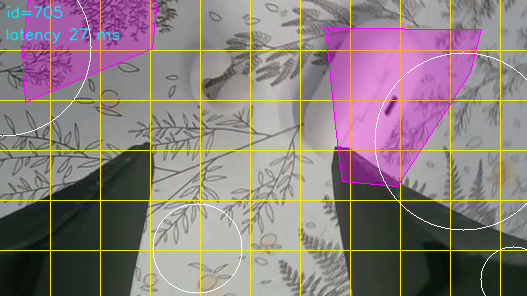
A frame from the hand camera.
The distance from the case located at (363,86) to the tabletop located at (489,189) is 12.7 centimeters.
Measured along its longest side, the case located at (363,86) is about 6.4 centimeters.
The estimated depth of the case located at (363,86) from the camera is 19.1 centimeters.
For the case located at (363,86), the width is 3.8 centimeters.
